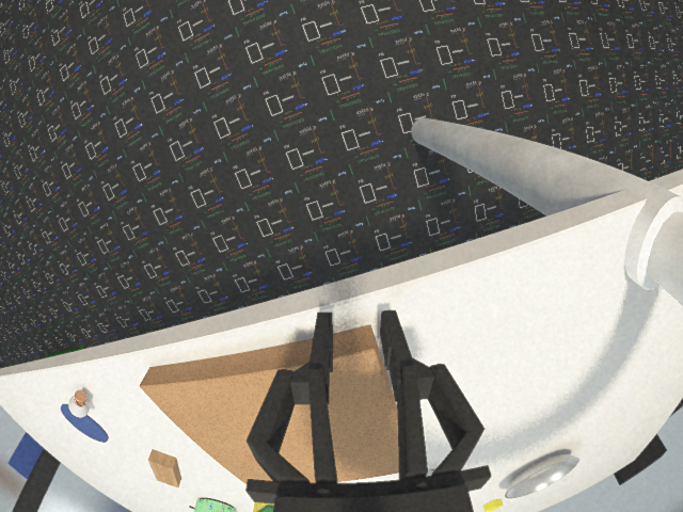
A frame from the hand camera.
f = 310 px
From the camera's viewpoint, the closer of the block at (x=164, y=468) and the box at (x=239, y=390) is the box.
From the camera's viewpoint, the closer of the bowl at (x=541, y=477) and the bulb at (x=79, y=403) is the bulb.
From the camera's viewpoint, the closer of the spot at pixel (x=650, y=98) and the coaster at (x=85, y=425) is the coaster at (x=85, y=425).
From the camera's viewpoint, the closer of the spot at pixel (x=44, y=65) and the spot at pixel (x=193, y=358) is the spot at pixel (x=193, y=358).
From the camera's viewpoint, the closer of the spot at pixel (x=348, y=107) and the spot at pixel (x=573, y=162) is the spot at pixel (x=573, y=162).
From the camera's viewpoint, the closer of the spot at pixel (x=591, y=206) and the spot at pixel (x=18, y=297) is the spot at pixel (x=591, y=206).
